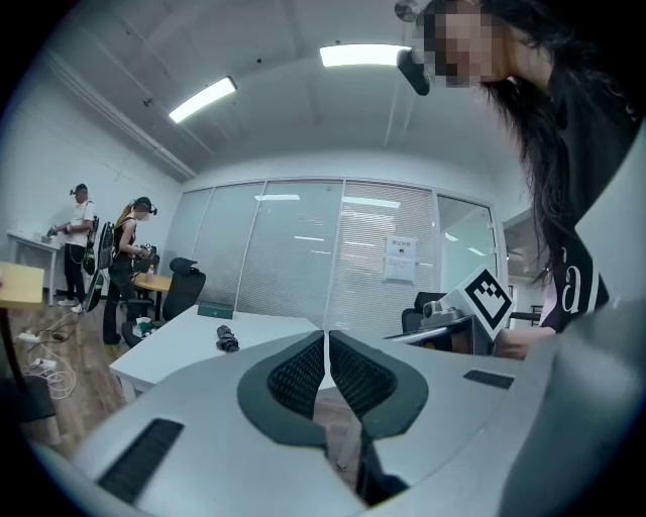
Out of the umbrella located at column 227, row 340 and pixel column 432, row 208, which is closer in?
umbrella located at column 227, row 340

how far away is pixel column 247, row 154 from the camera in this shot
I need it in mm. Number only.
2112

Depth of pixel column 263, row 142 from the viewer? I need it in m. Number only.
2.108

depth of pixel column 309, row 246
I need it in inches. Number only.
64.4

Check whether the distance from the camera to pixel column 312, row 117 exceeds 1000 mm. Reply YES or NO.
YES

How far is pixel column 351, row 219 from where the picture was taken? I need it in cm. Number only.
161.7

